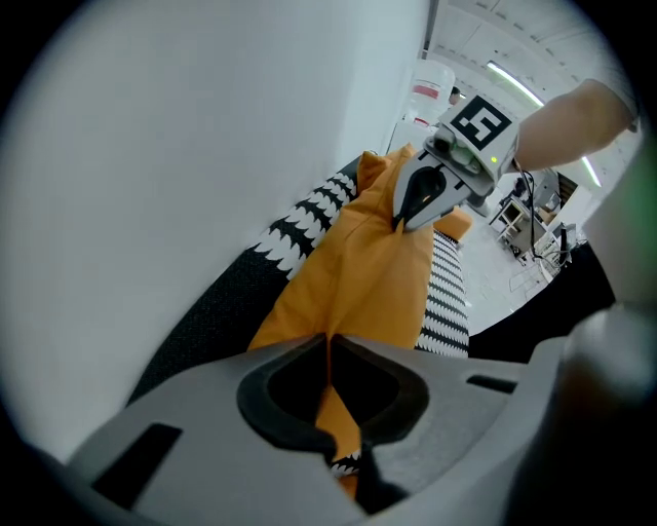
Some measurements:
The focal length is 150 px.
Prompt: Estimate the true distance between the surface at column 388, row 198 and the surface at column 261, row 143.
Response: Around 19.2 centimetres.

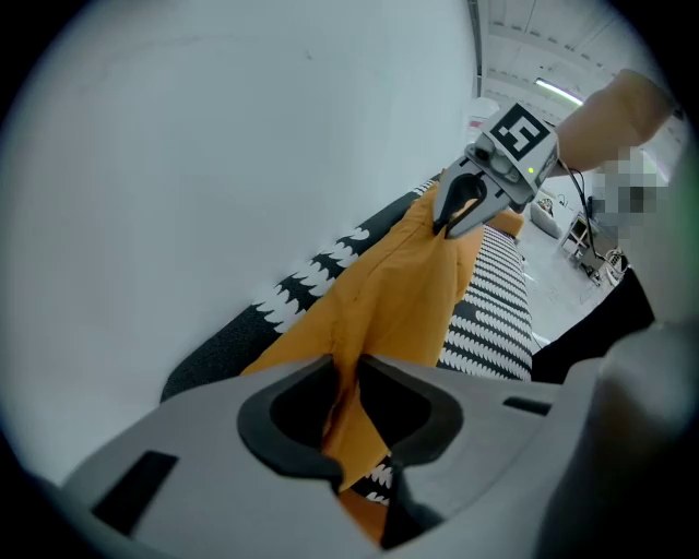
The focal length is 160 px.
Prompt: Estimate the true distance between the surface at column 334, row 146 and the surface at column 417, row 240.
Response: Around 19.0 centimetres.

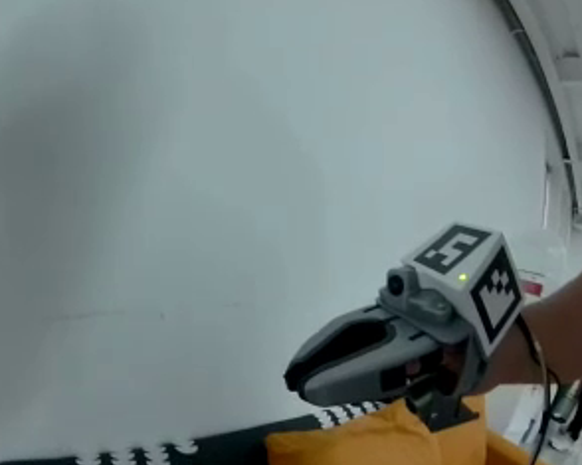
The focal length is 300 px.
Prompt: Estimate the true distance between the surface at column 230, row 216 and the surface at column 48, row 274.
Response: Around 33.1 centimetres.

